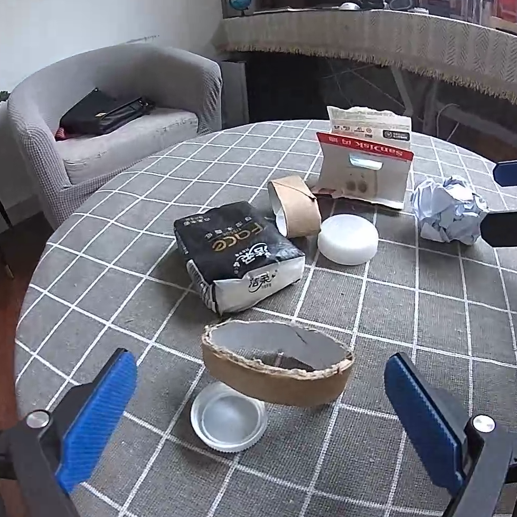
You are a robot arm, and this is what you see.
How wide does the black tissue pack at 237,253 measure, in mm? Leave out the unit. 55
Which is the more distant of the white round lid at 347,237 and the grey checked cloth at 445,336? white round lid
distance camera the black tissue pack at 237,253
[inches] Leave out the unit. 6.7
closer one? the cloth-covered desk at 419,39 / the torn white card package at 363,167 torn white card package
